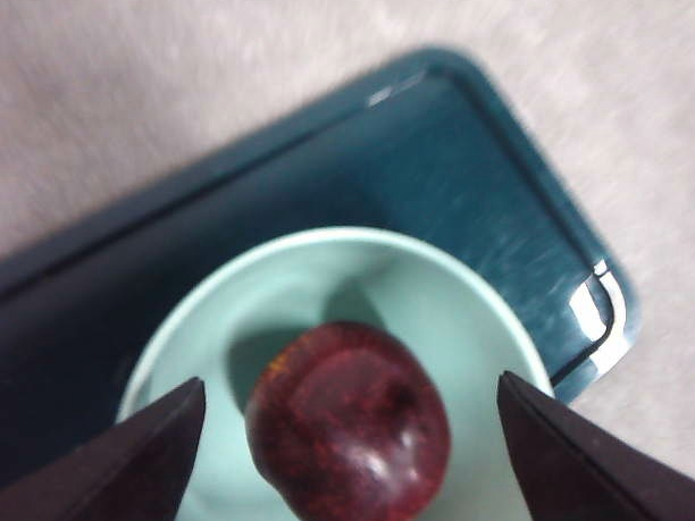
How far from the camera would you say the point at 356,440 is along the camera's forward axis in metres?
0.139

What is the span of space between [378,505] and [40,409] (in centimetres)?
11.5

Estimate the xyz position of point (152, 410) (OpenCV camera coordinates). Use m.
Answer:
(-0.039, 0.030, 0.103)

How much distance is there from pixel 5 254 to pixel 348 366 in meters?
0.124

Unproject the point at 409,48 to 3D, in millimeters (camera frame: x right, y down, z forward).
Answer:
(28, -97, 236)

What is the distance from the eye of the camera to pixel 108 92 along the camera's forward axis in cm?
20.0

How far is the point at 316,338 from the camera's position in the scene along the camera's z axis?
0.531 feet

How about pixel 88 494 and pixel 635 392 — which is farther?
pixel 635 392

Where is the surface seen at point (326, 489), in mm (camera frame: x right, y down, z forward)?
(-6, 62, 139)

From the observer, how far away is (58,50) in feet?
0.652

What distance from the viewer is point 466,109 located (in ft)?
0.770

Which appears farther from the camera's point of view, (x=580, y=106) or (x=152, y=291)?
(x=580, y=106)

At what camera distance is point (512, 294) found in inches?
8.68

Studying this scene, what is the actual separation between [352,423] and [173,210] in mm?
106

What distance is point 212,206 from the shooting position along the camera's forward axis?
198 millimetres

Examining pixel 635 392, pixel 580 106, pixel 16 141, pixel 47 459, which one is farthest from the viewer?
pixel 580 106

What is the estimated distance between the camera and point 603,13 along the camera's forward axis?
270mm

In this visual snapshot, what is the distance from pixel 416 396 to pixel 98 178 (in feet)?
0.453

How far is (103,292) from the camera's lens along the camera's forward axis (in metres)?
0.182

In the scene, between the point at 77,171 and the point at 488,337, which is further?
the point at 77,171

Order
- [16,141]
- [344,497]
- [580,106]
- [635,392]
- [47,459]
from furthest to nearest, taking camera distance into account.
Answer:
[580,106] → [635,392] → [16,141] → [47,459] → [344,497]

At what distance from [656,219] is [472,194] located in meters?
0.099

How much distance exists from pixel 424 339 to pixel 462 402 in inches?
1.01
